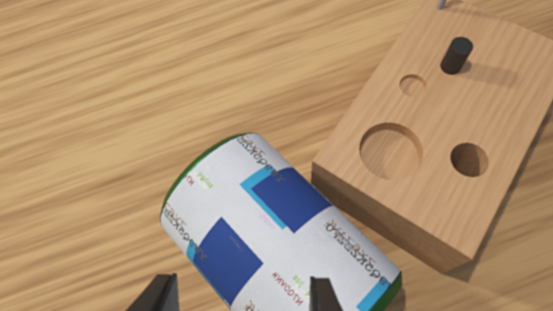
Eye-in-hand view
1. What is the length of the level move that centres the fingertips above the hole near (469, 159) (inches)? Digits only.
5
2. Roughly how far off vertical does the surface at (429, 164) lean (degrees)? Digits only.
90
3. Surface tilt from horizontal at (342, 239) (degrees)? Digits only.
38
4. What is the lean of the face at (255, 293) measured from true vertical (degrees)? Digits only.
52
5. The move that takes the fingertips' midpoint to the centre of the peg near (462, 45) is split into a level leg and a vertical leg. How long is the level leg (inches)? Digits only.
7
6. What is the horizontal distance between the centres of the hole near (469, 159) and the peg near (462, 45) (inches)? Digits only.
2
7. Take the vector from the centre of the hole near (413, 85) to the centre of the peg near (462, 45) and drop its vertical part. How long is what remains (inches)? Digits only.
1
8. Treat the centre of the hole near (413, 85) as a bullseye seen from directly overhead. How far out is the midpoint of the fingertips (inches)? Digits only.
6
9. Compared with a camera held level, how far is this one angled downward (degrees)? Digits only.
68
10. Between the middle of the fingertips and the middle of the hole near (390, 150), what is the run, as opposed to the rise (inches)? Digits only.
4
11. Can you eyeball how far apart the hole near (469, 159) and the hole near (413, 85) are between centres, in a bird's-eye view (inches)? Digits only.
2
